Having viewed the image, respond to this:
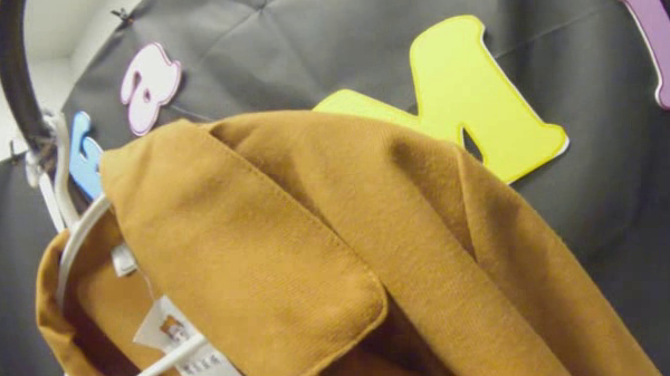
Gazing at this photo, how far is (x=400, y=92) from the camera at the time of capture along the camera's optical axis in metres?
0.52

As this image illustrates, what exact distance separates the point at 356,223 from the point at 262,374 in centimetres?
6.6

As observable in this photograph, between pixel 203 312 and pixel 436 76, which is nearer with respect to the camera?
pixel 203 312

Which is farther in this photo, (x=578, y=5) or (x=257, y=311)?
(x=578, y=5)

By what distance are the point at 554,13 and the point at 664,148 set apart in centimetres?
31.4

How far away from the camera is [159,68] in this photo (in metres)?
0.68

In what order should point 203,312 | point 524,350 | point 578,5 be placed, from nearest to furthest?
point 524,350, point 203,312, point 578,5

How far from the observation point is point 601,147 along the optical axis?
426mm

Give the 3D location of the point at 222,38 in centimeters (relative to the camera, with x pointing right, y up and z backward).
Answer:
(-23.9, 33.7, -62.9)

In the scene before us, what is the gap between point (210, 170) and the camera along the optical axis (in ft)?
0.44

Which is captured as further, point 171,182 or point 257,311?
point 171,182

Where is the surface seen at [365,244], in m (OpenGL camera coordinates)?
(0.010, -0.021, -0.116)

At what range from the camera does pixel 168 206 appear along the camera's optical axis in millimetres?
130

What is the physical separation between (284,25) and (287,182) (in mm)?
565

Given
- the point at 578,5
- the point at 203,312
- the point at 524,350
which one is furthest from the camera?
the point at 578,5

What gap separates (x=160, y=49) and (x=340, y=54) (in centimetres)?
44.5

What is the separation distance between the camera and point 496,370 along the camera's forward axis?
0.308 feet

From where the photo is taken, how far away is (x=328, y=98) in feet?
1.83

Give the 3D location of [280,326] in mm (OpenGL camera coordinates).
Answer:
(-19, -49, -107)

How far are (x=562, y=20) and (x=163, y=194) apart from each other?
0.60 meters

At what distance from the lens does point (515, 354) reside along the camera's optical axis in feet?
0.31

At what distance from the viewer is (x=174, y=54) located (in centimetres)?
67.0

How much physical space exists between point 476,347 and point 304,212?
0.261 ft
